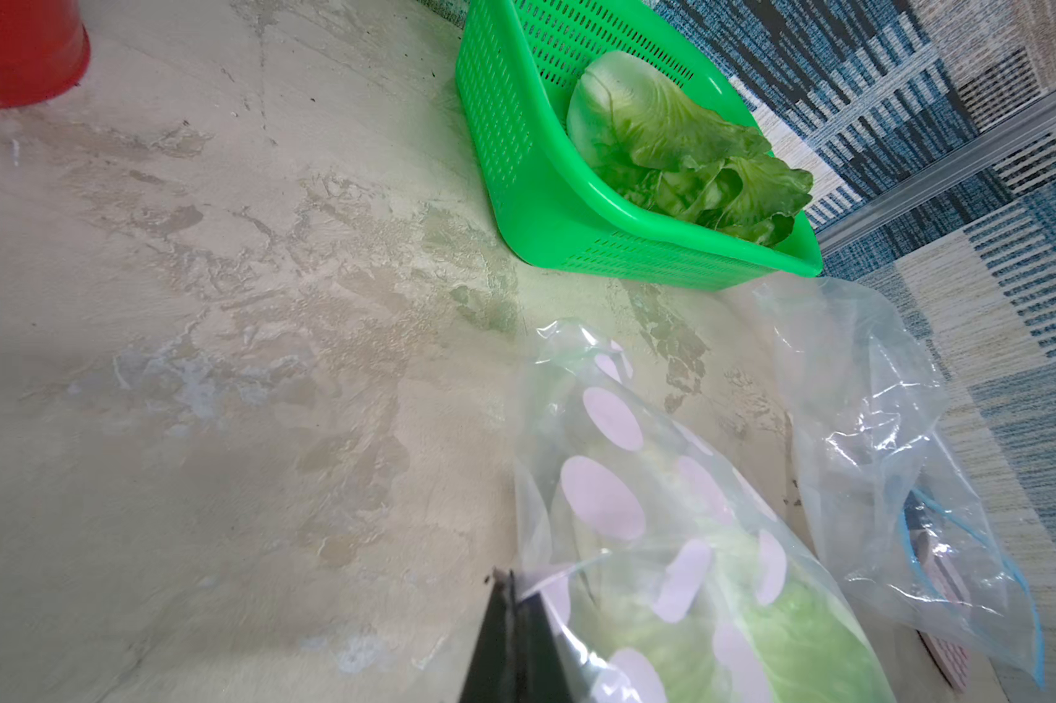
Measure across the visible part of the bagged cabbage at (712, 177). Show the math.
True size ≈ 23.6 cm
Edges: (573, 92), (792, 226)
Size in pixels = √((792 − 573)² + (226 − 92)²) = 257 px
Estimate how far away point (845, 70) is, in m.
0.508
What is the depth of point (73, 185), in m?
0.166
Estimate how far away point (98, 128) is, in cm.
17.9
